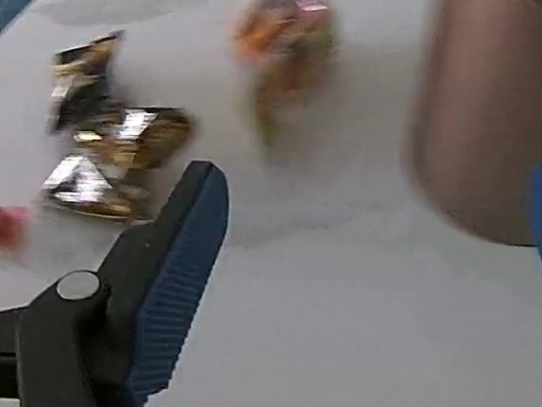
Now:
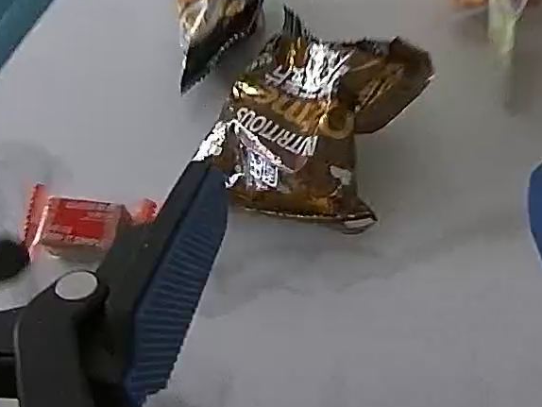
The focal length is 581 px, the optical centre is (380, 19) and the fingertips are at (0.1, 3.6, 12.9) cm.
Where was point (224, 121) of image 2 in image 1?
[72, 155]
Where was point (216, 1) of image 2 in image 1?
[79, 76]
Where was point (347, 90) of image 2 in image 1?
[145, 138]
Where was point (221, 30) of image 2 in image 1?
[76, 96]
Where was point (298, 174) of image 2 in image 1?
[114, 191]
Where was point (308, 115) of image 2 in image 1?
[122, 154]
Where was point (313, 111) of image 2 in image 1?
[125, 151]
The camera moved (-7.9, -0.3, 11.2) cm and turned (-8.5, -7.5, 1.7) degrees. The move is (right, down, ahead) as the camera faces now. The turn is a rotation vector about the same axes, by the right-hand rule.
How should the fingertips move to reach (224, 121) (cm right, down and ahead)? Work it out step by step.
In image 1: (72, 155)
Lens distortion: too large to triangulate
Depth ≈ 22.4 cm
Right of the camera ≈ -6.3 cm
Down from the camera ≈ 4.1 cm
Offset = (right, down, depth) - fingertips = (-6.3, 4.1, 22.4) - (0.1, 3.6, 12.9) = (-6.4, 0.5, 9.5) cm
Is that point where the fingertips would close? no
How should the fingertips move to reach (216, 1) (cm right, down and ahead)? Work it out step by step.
In image 1: (79, 76)
Lens distortion: too large to triangulate
Depth ≈ 25.3 cm
Right of the camera ≈ -7.3 cm
Down from the camera ≈ -0.8 cm
Offset = (right, down, depth) - fingertips = (-7.3, -0.8, 25.3) - (0.1, 3.6, 12.9) = (-7.4, -4.4, 12.4) cm
Is that point where the fingertips would close? no
